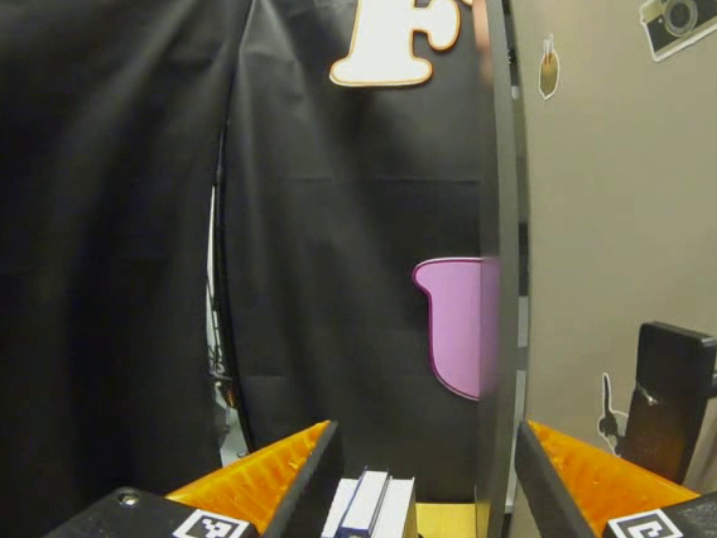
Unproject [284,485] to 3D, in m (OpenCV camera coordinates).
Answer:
(-0.025, 0.074, 0.106)

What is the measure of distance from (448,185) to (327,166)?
0.681 feet

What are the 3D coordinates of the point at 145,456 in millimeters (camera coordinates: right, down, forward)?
(-383, 363, 557)

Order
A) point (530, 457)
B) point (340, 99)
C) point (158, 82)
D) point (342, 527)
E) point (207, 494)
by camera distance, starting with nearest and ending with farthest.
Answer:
point (207, 494), point (530, 457), point (342, 527), point (158, 82), point (340, 99)

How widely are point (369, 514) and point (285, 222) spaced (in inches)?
20.51

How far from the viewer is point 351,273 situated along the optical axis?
66.9cm

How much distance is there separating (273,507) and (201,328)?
1.966ft

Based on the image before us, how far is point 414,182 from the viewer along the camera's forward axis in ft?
2.049

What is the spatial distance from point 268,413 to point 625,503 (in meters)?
0.688

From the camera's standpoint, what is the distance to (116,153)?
1.626ft

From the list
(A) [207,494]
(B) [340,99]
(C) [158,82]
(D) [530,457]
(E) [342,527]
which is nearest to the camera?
(A) [207,494]

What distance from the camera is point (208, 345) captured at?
691mm

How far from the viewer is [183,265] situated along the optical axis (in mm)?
616

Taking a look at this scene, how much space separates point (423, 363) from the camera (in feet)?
2.163

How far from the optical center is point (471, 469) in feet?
2.132

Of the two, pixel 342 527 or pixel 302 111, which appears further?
pixel 302 111

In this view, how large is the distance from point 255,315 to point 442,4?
0.713 meters

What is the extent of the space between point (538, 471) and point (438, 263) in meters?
0.533

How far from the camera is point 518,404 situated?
293mm

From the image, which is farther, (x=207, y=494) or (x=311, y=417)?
(x=311, y=417)

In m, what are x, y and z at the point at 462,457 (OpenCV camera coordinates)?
(0.176, 0.399, 0.652)

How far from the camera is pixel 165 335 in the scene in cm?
59.4
